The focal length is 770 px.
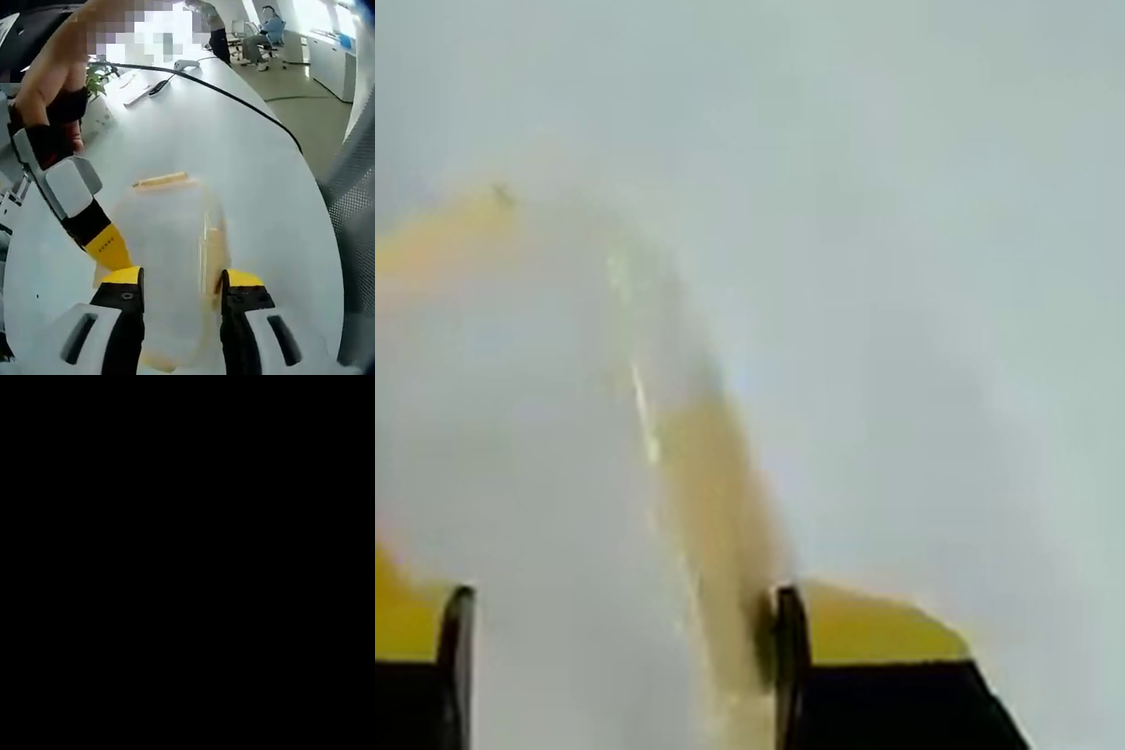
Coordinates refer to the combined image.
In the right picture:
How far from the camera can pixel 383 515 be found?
22.0 cm

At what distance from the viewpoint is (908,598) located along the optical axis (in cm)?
18.9

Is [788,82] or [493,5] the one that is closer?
[788,82]

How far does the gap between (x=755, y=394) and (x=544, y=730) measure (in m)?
0.110

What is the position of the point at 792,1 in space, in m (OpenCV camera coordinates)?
(0.019, -0.130, 0.251)

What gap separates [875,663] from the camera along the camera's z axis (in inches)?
3.49

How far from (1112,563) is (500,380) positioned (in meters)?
0.183

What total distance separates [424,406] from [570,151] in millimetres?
99

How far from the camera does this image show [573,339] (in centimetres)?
22.6

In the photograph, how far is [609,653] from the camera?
0.197 metres

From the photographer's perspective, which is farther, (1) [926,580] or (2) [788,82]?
(2) [788,82]

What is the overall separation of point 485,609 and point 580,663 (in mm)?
33

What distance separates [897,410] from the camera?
0.204 metres

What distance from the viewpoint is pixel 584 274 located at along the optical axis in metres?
0.232

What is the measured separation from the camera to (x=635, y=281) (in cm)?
22.8

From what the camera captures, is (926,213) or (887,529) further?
(926,213)

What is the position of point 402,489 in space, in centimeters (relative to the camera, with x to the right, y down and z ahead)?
(-10.6, 3.9, 22.1)
